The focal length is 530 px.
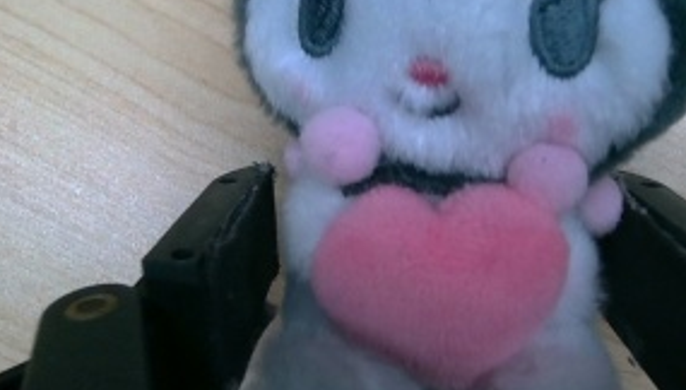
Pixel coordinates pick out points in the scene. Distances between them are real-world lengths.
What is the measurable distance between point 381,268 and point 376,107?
0.82 inches

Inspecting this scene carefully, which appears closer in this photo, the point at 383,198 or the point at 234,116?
the point at 383,198

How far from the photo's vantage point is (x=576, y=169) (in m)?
0.065

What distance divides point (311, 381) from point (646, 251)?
0.164 ft

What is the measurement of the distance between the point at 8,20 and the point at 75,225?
0.146ft

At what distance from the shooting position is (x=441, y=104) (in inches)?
2.58

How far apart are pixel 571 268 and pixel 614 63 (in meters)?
0.026

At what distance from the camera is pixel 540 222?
0.063 metres

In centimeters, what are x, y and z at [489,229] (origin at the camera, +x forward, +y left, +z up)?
(6.2, -1.8, -0.4)

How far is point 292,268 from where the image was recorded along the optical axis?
0.064 m

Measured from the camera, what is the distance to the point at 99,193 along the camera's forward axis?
0.114 meters

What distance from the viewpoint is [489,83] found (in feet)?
0.208

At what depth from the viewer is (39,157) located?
11.4cm

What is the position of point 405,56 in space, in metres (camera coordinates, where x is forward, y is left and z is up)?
(0.065, -0.008, 0.017)

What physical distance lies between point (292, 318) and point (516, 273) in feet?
0.089

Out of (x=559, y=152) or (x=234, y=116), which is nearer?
(x=559, y=152)

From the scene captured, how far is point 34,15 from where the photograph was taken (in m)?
0.113

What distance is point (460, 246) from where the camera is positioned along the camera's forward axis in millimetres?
62

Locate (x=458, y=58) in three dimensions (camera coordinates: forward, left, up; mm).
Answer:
(63, -14, 17)

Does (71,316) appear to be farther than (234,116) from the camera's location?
No
